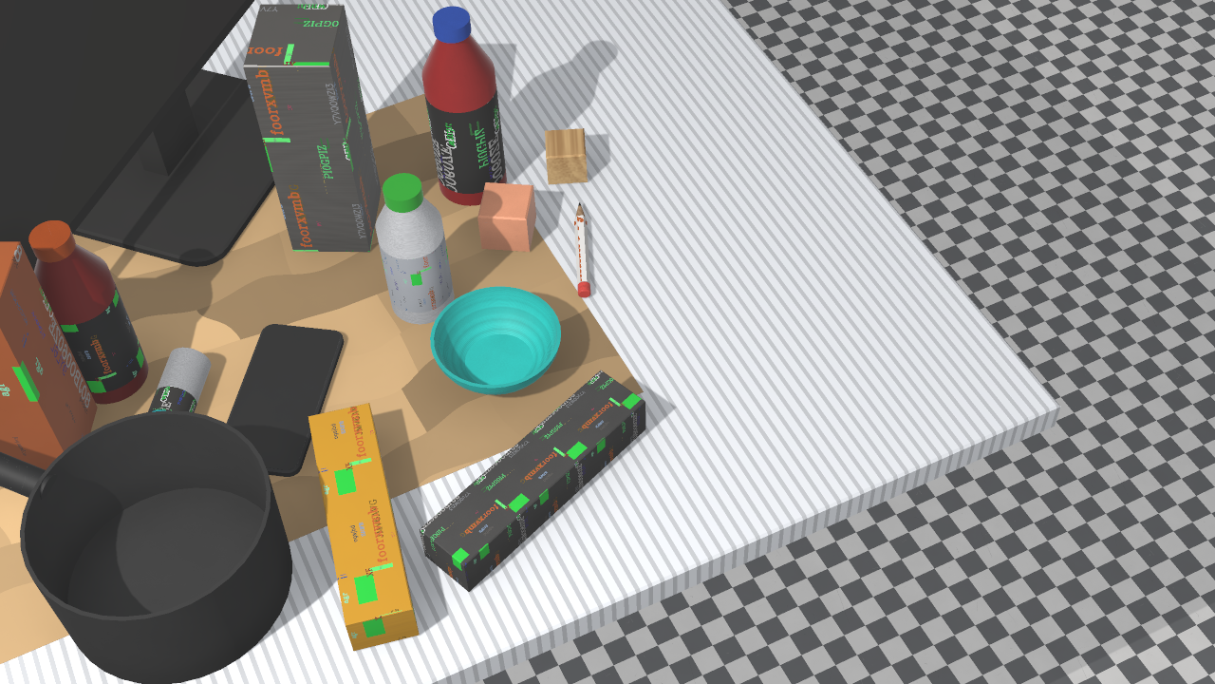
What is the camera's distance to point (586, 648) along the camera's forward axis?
2121 mm

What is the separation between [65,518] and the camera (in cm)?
114.2

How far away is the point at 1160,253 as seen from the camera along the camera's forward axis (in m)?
2.533

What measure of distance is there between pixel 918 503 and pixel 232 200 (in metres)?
1.207

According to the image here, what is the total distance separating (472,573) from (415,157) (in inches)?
17.79

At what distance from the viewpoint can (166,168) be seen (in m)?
1.404

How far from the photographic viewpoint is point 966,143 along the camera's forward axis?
2.701 m

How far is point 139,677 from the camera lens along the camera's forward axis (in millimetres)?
1101

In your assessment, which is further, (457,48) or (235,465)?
(457,48)

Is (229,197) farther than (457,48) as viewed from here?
Yes

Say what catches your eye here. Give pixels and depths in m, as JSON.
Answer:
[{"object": "phone", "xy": [285, 392], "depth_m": 1.256}, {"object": "pot", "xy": [156, 544], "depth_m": 1.175}]

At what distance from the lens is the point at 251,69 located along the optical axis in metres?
1.203

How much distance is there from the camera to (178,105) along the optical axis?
1.397 meters

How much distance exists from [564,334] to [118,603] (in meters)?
0.402

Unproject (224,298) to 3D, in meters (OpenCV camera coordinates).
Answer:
(-0.321, -0.036, 1.331)

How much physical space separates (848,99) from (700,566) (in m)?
1.760

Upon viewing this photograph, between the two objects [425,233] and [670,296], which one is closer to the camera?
[425,233]

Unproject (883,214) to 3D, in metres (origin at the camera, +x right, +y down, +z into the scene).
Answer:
(0.238, -0.110, 1.370)
